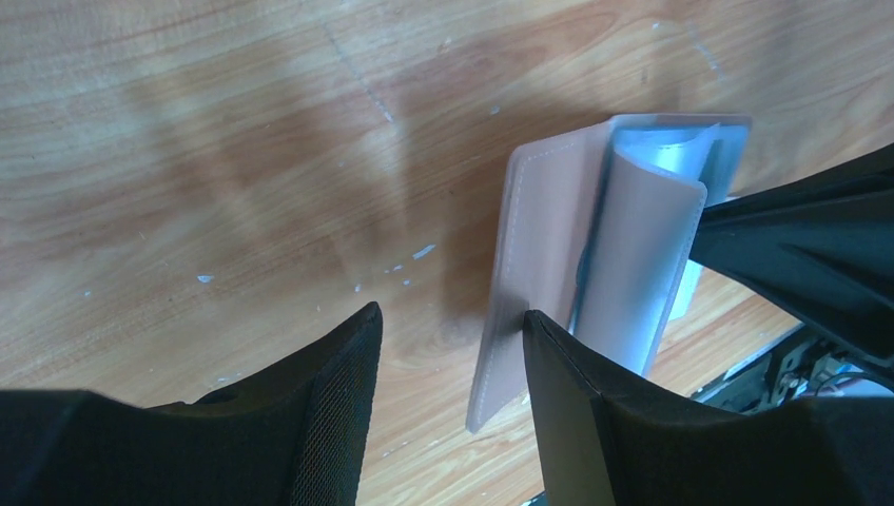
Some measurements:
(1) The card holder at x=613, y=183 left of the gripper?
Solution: No
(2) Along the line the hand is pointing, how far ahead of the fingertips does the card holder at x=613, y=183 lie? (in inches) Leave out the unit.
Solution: 2.0
